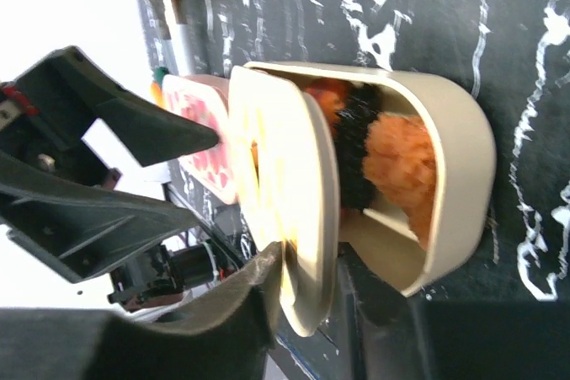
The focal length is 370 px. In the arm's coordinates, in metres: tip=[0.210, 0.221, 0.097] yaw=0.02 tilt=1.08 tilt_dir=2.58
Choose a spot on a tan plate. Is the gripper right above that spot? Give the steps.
Tan plate: at (287, 197)
Going straight down, the gripper lands at: (439, 208)
Error right in the picture: about -0.008 m
Error up in the picture: about 0.020 m
Picture right, in the arm's axes = (cos(yaw), sin(yaw)) = (cos(0.02), sin(0.02)) = (1.000, 0.020)
Picture up, in the arm's axes = (-sin(yaw), cos(yaw)) = (-0.020, 1.000)
Move = error right * picture right + error up * picture up = -0.008 * (1.000, 0.020) + 0.020 * (-0.020, 1.000) = (-0.008, 0.020) m
Target = tip + move = (0.210, 0.221) + (-0.008, 0.020) = (0.202, 0.241) m
Distance to move = sqrt((-0.008)^2 + 0.020^2) = 0.022 m
Lined up (within 0.02 m)? 0.022 >= 0.02, so no
